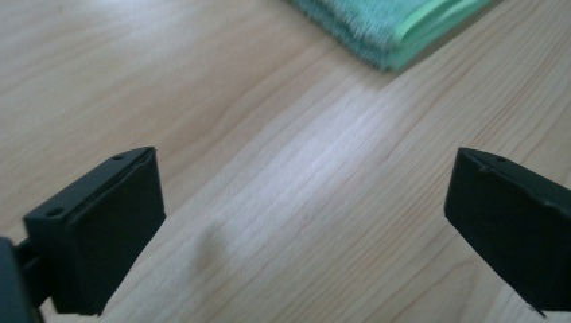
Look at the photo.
camera-to-pixel column 302, row 31 distance: 176 mm
the green cloth @ column 396, row 26 range from camera: 155 mm
closer one (pixel column 101, row 268, pixel column 511, row 34): pixel column 101, row 268
depth of pixel column 69, row 66: 164 mm
